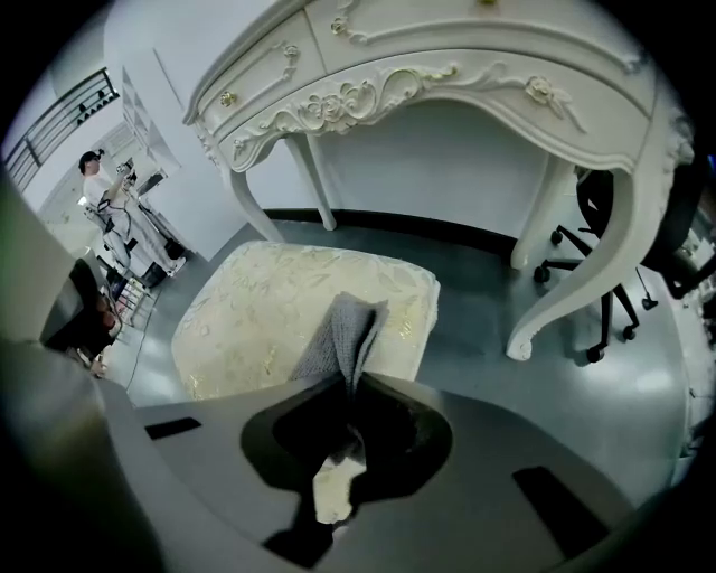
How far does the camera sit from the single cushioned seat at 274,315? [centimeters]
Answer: Approximately 15.2 cm.
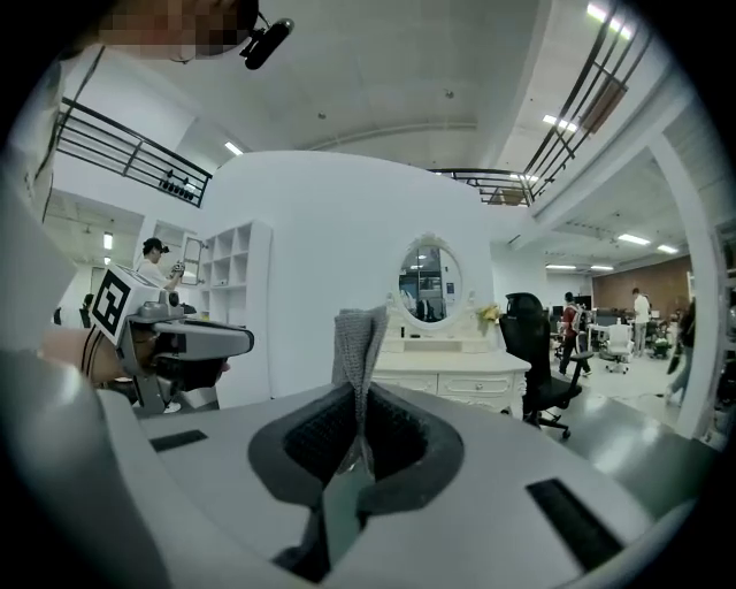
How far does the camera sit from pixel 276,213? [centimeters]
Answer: Approximately 170.2 cm.
